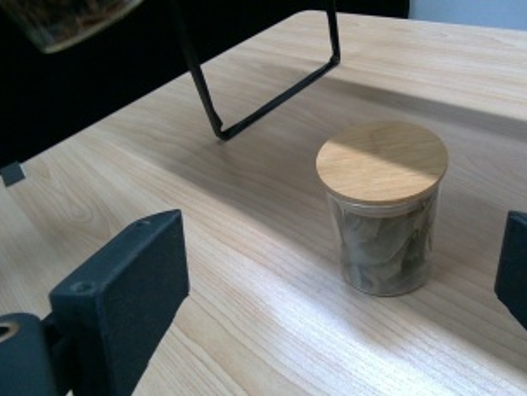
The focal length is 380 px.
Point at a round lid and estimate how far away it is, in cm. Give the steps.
Location: (380, 161)
Edges: (317, 163), (446, 163)
Apparent size = 446 - 317 = 129 px
Real size ≈ 6.5 cm
Depth = focal length × real size / apparent size = 380 × 6.5 / 129 = 19.1 cm
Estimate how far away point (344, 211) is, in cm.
19.1
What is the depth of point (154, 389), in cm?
21.4
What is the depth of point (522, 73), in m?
0.390
